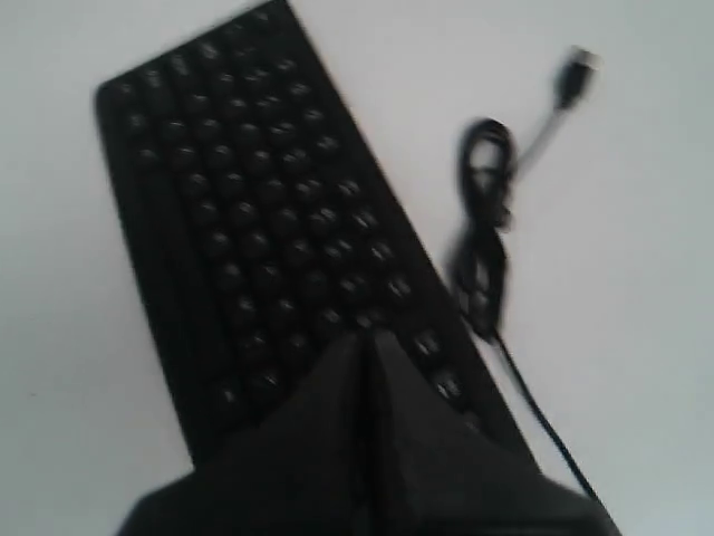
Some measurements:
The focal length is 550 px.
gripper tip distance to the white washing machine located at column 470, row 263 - can't see any white washing machine
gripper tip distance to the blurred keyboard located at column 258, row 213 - 0.183 meters
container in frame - false
